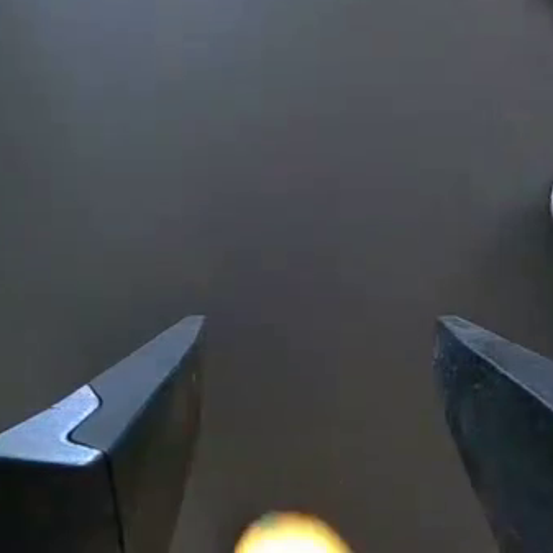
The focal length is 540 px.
**Give the along-axis distance from the fingertip plane to the yellow lemon. Reply in plain English.**
Along the gripper's pointing direction, the yellow lemon lies ahead of the fingertips by 9.3 cm.

**What would it take, sideways and vertically, for the arm to point at the yellow lemon? Reply in plain English.**
The alignment correction needed for the yellow lemon in the gripper's own frame is 0.1 cm left and 14.9 cm down.

